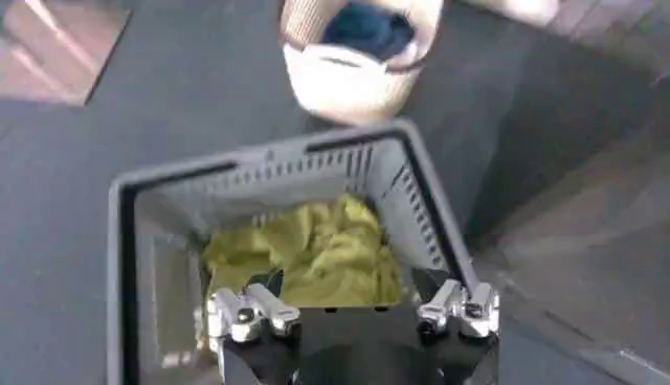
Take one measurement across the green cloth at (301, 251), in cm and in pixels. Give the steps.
Physical span: about 30.7 cm
Opposite edges: (204, 254), (388, 249)
Span in the image = sqrt((388 - 204)^2 + (254 - 249)^2) = 184 px
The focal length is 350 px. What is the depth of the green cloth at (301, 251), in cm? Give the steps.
Depth = focal length * physical span / span in the image = 350 * 30.7 / 184 = 58.4 cm
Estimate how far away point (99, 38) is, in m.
0.801
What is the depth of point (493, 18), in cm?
83.6
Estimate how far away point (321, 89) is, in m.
0.616
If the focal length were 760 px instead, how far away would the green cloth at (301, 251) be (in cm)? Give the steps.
Depth = focal length * physical span / span in the image = 760 * 30.7 / 184 = 126.8 cm
